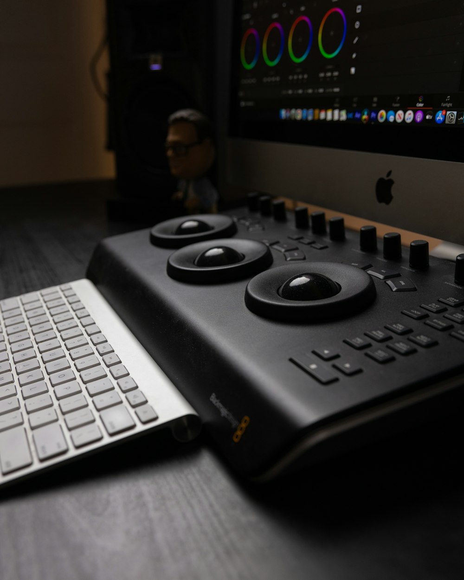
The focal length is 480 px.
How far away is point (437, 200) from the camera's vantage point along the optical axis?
447 mm

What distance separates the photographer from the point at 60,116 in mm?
1694

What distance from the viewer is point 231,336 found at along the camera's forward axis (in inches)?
13.2

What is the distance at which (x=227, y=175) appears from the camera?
2.65 feet

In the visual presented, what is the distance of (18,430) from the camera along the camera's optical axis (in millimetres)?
305

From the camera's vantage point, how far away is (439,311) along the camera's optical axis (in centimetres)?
34

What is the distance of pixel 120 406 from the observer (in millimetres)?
316

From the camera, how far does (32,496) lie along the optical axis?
0.90ft

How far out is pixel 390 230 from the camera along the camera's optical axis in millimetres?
643

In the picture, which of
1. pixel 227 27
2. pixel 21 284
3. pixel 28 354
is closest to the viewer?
pixel 28 354

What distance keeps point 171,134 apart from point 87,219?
34 centimetres

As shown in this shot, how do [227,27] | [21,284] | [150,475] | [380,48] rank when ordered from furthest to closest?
1. [227,27]
2. [21,284]
3. [380,48]
4. [150,475]

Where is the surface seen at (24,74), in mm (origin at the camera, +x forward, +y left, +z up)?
(1604, 688, 716)

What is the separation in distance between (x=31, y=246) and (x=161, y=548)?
2.40 feet

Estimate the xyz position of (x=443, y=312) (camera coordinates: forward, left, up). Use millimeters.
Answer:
(339, -148, -16)

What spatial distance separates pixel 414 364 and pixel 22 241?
0.81m

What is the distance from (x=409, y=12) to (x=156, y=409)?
1.40 feet

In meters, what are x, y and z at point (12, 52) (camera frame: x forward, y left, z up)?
(1.57, 0.71, 0.77)

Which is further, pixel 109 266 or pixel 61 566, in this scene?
pixel 109 266

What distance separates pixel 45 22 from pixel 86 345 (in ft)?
5.21

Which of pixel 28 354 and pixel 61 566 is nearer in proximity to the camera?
pixel 61 566

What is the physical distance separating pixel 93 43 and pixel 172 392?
5.53 feet

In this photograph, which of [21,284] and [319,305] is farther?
[21,284]
